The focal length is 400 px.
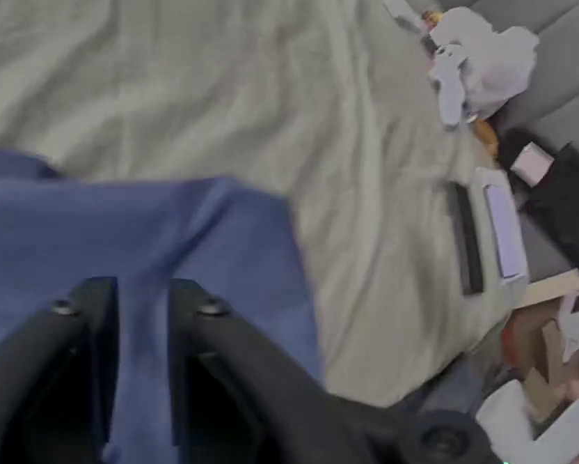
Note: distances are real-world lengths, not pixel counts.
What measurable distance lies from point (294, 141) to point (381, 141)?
0.512 ft

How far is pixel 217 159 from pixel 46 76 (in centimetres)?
13.1

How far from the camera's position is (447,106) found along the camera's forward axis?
649mm

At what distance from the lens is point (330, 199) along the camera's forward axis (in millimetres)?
357

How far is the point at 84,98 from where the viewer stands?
20.7 centimetres

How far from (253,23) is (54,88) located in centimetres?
22.4

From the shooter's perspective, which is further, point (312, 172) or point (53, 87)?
point (312, 172)

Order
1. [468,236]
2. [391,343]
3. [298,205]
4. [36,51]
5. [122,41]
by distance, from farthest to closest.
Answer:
[468,236], [391,343], [298,205], [122,41], [36,51]

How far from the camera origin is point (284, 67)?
36.1 centimetres

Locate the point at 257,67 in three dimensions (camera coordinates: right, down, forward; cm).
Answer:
(-2.5, -14.5, 33.2)

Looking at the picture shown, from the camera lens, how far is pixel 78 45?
20.9 cm

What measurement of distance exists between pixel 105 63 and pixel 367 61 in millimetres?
372

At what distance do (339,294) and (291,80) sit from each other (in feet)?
0.66

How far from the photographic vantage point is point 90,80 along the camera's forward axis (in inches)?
8.35

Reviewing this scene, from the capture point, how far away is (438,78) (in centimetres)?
66.2

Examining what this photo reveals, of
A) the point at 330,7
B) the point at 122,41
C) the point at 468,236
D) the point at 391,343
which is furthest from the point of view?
the point at 468,236

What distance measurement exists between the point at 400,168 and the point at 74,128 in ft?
1.23

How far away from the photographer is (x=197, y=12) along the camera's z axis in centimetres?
29.8

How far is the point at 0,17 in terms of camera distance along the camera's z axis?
0.17 meters

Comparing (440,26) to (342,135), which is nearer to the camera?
(342,135)

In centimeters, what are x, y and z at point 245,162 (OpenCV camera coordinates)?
(-3.3, -5.2, 29.4)

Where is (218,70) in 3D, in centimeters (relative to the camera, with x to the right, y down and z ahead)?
(-5.4, -13.0, 29.7)

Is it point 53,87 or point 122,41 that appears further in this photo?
point 122,41
